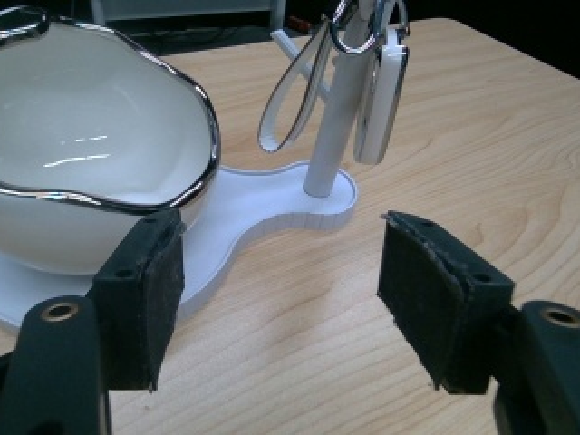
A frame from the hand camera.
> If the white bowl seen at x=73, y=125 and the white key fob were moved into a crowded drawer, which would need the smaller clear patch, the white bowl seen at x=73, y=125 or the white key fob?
the white key fob
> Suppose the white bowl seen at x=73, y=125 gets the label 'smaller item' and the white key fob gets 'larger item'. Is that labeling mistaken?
yes
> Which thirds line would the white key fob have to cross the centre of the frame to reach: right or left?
left
